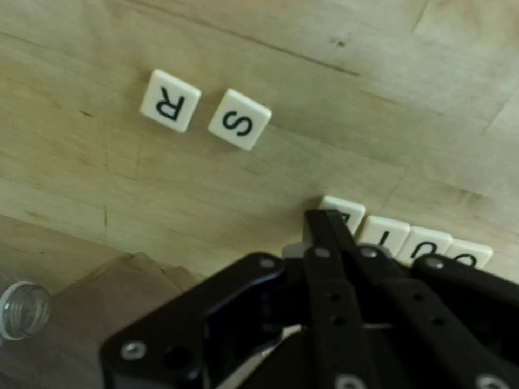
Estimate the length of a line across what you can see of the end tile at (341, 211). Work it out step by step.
Real size ~ 2.1 cm
Edges: (320, 200), (361, 221)
Size in the image = sqrt((361 - 320)**2 + (221 - 200)**2) = 46 px
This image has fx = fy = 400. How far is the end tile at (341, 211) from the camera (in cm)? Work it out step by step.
Distance from the camera = focal length * real size / size in the image = 400 * 2.1 / 46 = 18.3 cm
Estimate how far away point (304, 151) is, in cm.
15.8
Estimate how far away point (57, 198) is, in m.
0.189
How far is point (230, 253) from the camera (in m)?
0.196
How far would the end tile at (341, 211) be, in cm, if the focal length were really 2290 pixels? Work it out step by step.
Distance from the camera = focal length * real size / size in the image = 2290 * 2.1 / 46 = 104.5 cm
